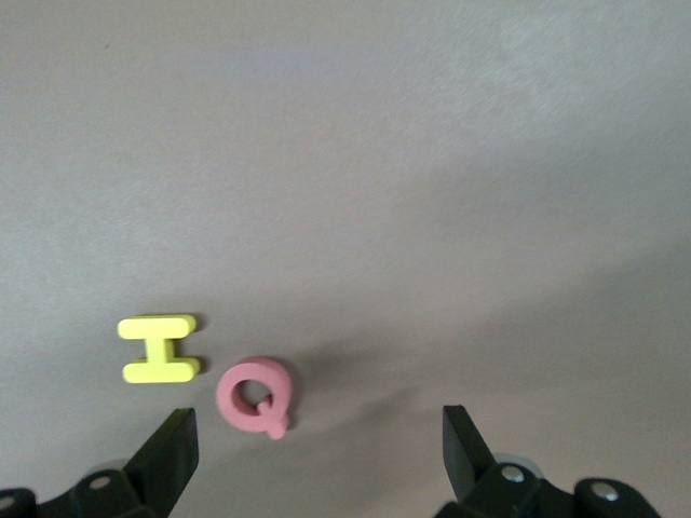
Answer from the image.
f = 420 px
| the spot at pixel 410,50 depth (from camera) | 17.0cm |
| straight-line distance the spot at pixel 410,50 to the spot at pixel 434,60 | 1.1cm |
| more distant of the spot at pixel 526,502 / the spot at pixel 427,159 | the spot at pixel 427,159 |
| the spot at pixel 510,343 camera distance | 18.4cm |
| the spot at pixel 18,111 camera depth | 17.8cm |
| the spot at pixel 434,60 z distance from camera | 17.0cm |
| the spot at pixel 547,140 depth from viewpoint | 17.3cm |
